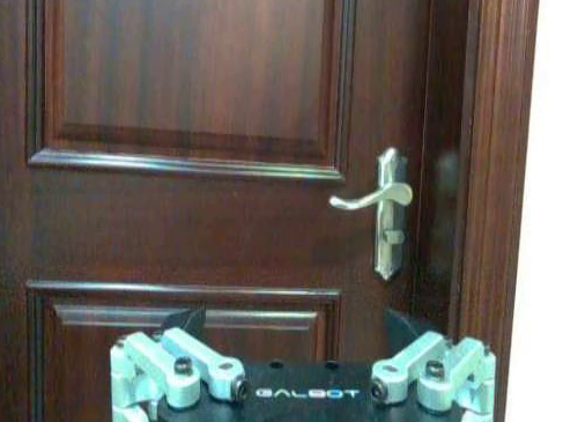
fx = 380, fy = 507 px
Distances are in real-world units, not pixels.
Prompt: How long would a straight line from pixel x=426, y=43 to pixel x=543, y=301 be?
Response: Roughly 0.323 m.

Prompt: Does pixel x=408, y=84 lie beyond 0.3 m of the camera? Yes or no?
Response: Yes.

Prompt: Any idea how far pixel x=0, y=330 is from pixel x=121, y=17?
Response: Roughly 0.398 m.

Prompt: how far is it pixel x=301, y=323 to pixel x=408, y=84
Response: Roughly 0.323 m.

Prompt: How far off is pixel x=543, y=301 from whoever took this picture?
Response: Roughly 0.533 m.

